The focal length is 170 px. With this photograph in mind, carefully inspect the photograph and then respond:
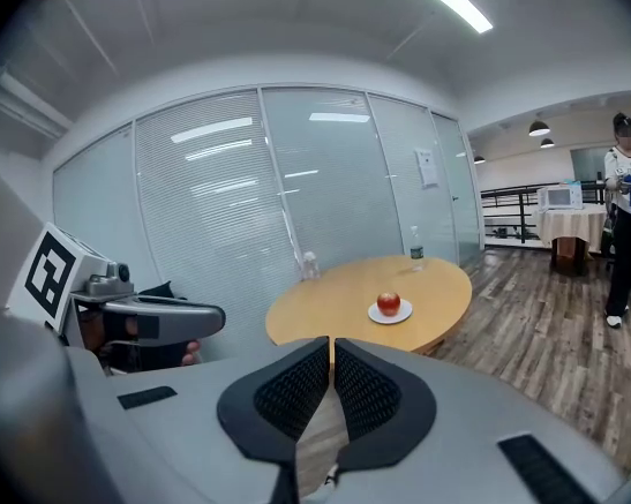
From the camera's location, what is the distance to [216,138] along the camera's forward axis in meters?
1.098

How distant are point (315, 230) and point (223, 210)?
711 mm

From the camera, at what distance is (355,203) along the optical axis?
1.491 m

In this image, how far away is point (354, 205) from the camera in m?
1.489

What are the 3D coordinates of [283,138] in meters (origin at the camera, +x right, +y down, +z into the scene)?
(-0.272, -0.900, 1.251)

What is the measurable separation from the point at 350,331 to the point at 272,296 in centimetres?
91.6

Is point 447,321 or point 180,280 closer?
point 447,321

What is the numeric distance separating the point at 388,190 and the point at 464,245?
69.66 inches

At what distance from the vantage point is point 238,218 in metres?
1.213

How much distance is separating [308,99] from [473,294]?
100.90 inches

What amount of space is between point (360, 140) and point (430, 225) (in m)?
1.294

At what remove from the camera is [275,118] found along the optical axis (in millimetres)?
1212

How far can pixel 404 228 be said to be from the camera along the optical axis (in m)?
1.695

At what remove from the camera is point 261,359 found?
78mm

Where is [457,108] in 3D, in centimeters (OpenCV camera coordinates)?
(240.7, -253.0, 193.8)

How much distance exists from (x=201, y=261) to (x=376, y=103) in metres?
2.254

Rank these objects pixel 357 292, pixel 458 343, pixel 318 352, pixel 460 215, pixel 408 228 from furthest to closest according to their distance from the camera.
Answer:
pixel 460 215 > pixel 408 228 > pixel 458 343 > pixel 357 292 > pixel 318 352

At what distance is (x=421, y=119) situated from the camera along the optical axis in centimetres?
171.2

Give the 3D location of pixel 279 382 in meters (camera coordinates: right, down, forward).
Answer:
(-0.017, 0.057, 0.066)

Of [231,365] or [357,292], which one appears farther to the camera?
[357,292]

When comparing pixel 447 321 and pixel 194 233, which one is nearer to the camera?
pixel 447 321

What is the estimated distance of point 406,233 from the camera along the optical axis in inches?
67.46

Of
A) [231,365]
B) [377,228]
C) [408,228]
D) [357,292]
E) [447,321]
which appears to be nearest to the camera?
[231,365]
